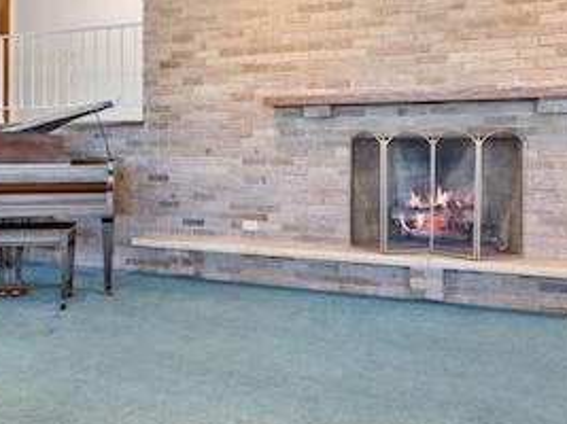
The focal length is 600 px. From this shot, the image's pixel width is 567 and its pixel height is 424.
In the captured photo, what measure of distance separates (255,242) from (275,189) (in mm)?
413

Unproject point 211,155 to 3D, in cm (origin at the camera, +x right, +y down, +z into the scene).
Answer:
(-56, -45, 460)

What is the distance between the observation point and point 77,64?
19.5 feet

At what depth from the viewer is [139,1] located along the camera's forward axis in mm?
5759

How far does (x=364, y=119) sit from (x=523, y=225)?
1.23 metres

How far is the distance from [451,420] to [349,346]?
878 mm

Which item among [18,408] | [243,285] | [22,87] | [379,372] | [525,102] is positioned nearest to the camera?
[18,408]

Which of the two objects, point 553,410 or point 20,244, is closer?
point 553,410

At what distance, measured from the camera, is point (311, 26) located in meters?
4.20

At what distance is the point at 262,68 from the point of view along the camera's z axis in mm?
4375

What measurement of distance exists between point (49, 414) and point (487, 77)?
310cm

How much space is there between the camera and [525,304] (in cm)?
384

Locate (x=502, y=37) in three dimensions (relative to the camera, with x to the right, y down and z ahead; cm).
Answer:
(139, -113, 373)

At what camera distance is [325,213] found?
14.1 ft

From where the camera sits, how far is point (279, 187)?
14.5 feet

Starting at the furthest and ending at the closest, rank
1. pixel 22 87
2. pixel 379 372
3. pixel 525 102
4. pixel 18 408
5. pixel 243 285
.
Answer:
pixel 22 87, pixel 243 285, pixel 525 102, pixel 379 372, pixel 18 408

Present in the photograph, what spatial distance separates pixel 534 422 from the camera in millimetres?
2264

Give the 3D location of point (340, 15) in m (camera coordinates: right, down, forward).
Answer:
(0.40, -1.40, 4.11)

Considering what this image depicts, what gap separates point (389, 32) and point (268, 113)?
3.44 feet

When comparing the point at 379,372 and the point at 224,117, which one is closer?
the point at 379,372

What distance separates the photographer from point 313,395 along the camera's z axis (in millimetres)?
2478

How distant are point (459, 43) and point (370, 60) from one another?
1.97ft

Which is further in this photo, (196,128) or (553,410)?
(196,128)
